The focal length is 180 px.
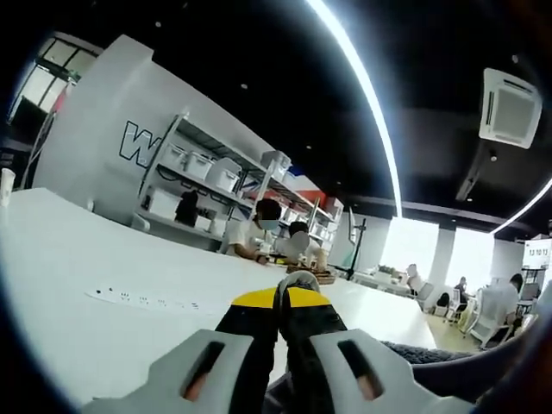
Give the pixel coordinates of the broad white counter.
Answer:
(78, 285)

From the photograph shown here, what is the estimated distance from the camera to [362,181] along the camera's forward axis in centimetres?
394.5

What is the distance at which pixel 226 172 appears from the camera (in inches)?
81.91

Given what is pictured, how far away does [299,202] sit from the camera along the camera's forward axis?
3.66 metres

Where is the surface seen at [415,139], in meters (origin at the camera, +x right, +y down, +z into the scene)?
(2.142, -1.058, 2.136)

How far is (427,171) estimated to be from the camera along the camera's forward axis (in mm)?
2647

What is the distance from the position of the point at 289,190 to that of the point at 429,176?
2.95 metres

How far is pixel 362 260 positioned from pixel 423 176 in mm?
3226

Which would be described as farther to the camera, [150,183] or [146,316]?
[150,183]

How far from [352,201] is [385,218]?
1405 mm

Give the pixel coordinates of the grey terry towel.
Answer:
(297, 279)

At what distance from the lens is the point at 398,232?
4.78 meters

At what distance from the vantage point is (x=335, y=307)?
679 millimetres

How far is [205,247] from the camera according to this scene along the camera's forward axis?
2.71 meters

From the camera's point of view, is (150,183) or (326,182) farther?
(326,182)

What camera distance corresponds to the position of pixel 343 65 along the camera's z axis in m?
1.50

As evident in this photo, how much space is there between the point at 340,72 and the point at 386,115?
0.93 meters

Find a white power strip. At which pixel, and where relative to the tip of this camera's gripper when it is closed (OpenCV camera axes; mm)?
[146, 301], offset (-265, 140, 131)

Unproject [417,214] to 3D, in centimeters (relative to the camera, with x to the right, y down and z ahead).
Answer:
(422.6, 24.1, 442.7)

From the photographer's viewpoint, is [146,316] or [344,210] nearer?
[146,316]
